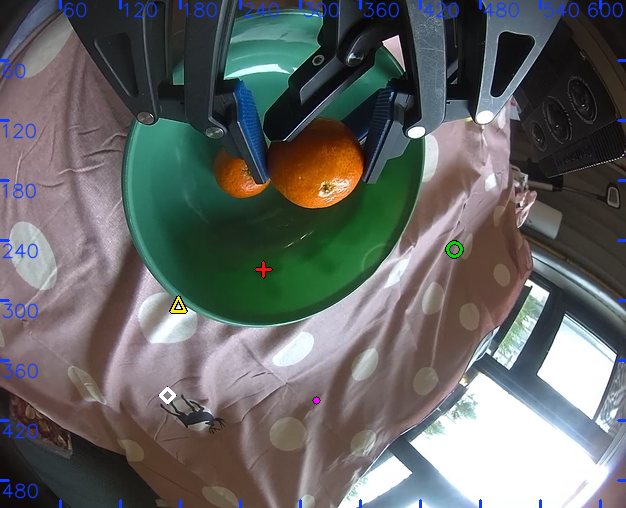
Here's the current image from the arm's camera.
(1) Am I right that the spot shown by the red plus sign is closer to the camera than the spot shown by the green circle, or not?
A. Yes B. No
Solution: A.
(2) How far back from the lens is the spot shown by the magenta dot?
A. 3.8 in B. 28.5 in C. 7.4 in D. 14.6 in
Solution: D.
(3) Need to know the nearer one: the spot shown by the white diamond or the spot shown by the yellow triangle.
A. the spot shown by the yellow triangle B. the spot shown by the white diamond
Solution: A.
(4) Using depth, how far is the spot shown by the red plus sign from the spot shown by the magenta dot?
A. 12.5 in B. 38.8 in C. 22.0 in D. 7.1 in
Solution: A.
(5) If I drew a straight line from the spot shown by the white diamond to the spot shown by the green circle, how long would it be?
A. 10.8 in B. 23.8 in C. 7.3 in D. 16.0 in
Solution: B.
